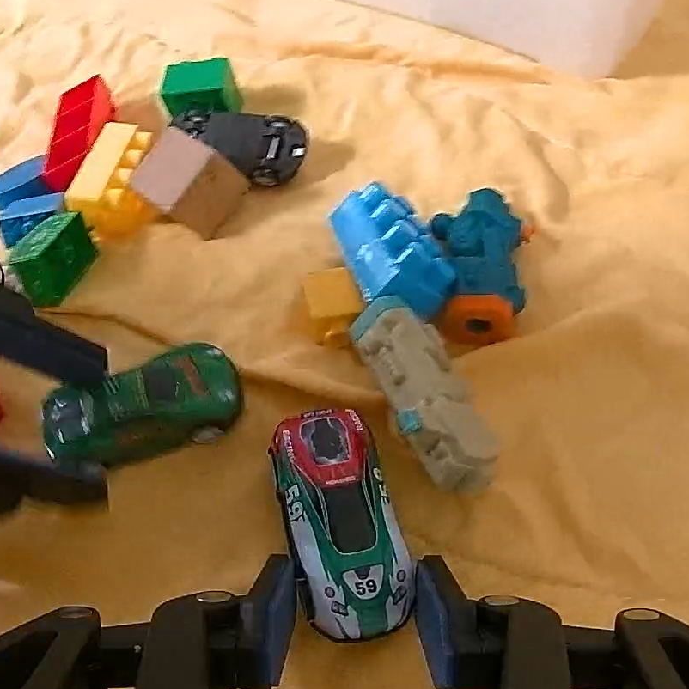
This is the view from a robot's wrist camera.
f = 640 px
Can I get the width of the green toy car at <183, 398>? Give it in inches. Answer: 1.1 inches
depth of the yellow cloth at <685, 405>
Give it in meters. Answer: 0.189 meters
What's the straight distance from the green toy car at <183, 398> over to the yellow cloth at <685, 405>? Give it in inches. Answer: 6.2 inches
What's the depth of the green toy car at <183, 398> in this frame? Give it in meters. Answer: 0.184 meters
